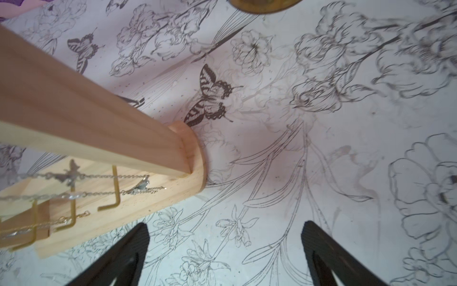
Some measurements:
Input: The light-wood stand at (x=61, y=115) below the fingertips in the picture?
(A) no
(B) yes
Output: (A)
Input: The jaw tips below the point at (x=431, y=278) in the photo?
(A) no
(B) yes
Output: (A)
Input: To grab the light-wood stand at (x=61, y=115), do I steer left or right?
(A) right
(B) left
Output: (B)
